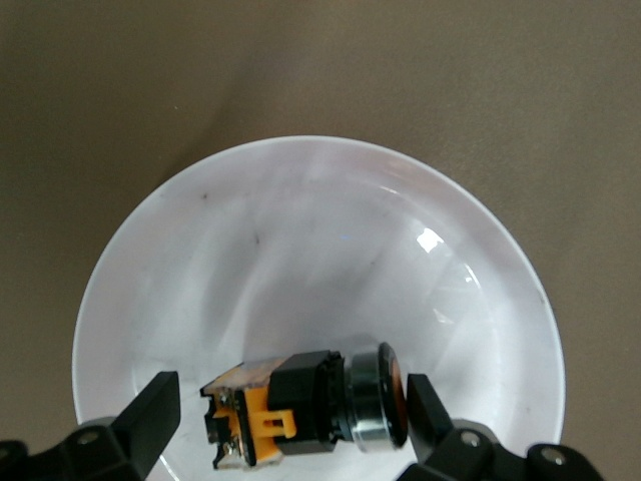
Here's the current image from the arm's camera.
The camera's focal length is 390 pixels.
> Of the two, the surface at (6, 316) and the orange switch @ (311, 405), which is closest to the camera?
The orange switch @ (311, 405)
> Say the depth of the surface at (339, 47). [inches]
~6.2 inches
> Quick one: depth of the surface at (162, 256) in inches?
~6.4 inches
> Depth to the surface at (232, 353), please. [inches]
~6.5 inches
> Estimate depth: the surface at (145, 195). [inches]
~6.6 inches
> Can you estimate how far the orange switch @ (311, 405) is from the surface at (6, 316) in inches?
~6.0 inches
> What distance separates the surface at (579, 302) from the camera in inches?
~6.0 inches
